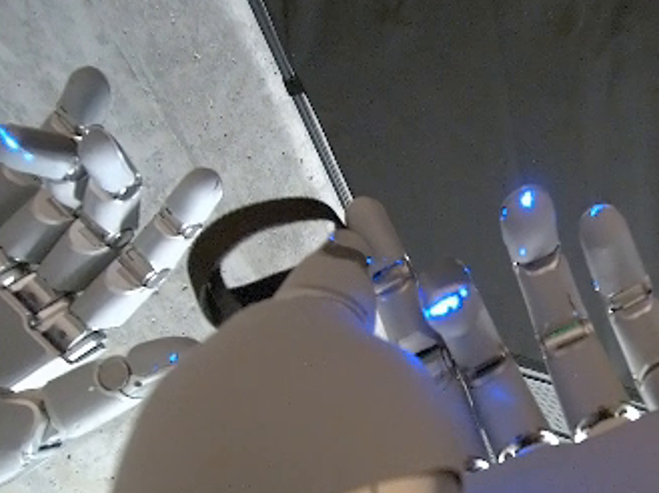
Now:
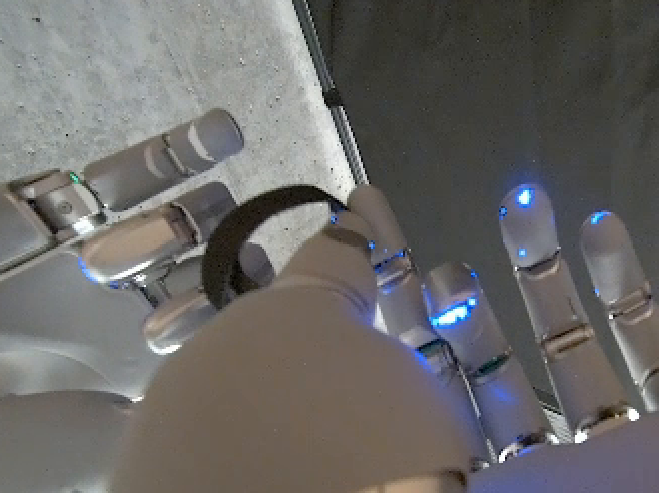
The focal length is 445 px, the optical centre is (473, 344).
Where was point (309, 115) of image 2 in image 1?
[272, 106]
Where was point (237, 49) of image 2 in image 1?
[190, 43]
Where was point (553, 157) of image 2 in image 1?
[523, 119]
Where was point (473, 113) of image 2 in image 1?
[438, 83]
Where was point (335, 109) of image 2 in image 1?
[298, 97]
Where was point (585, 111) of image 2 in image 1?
[550, 67]
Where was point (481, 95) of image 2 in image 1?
[445, 64]
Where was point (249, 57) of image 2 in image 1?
[204, 50]
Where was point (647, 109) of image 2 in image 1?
[612, 58]
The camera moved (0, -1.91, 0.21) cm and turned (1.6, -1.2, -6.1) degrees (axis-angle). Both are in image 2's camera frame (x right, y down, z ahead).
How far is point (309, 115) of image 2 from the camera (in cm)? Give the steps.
Match in image 1: (272, 106)
Lens distortion: small, but non-square pixels can throw off triangulation
Depth ~ 77.1 cm
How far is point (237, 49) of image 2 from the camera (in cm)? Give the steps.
Match in image 1: (190, 43)
Lens distortion: small, but non-square pixels can throw off triangulation
Depth ~ 64.9 cm
